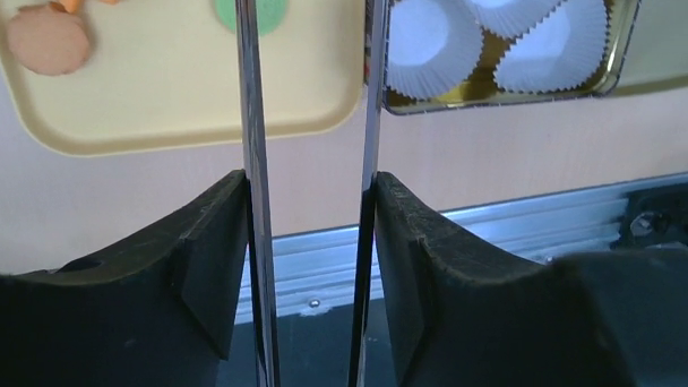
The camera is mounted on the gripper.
1. If we cropped this photo down to only its right half, would the part of the pale yellow rectangular tray at [156, 87] still be in it?
no
2. Pushing it toward the image centre, which direction does the pale yellow rectangular tray at [156, 87] go: right or left?
right
